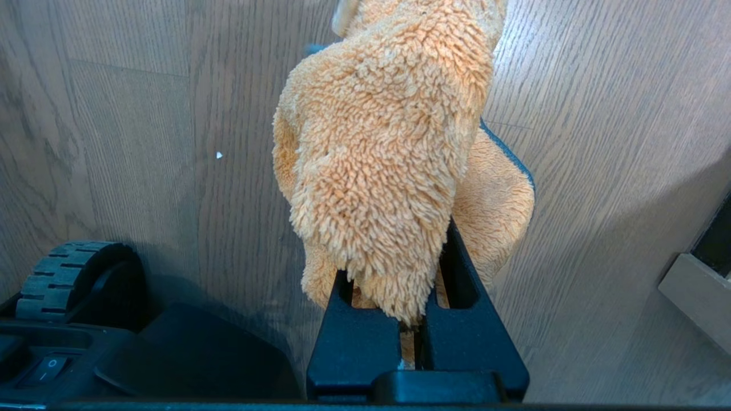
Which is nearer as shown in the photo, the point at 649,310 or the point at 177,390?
the point at 177,390

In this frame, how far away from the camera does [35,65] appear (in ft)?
1.302

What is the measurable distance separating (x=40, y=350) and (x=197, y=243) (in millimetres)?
197

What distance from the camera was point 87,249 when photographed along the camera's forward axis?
414 mm

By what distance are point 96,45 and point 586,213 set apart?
0.583m

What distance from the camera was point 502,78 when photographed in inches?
15.05

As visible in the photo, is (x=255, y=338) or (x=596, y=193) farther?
(x=255, y=338)

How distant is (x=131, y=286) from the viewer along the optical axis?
0.470m

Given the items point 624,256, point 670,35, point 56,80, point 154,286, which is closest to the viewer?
point 670,35

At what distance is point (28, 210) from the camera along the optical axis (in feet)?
1.547

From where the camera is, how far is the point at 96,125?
1.387 ft

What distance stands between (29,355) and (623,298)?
26.06 inches

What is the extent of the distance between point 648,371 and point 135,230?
0.770 metres

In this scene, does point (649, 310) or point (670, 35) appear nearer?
point (670, 35)

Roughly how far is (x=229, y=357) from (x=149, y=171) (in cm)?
24.5

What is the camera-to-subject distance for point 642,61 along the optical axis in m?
0.364

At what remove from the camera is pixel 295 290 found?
1.681ft

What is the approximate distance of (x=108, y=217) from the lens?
472mm

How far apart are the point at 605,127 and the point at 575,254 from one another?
0.542 feet

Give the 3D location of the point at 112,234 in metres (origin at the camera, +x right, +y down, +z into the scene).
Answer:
(-0.330, 0.040, 0.483)

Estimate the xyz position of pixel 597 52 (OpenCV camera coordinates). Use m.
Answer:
(0.238, -0.154, 0.365)

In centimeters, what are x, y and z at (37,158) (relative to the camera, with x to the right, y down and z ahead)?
(-39.2, -5.5, 44.1)

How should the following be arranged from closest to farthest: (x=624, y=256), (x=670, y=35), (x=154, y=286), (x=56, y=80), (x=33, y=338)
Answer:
(x=33, y=338) → (x=670, y=35) → (x=56, y=80) → (x=624, y=256) → (x=154, y=286)
